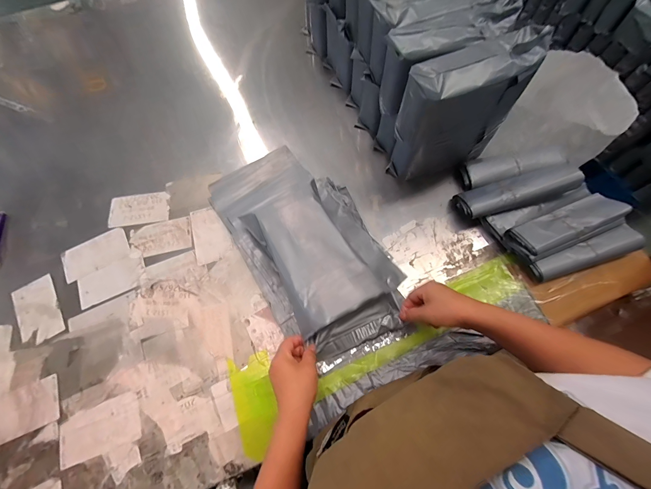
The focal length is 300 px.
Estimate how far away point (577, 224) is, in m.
0.506
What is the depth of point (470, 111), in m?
0.503
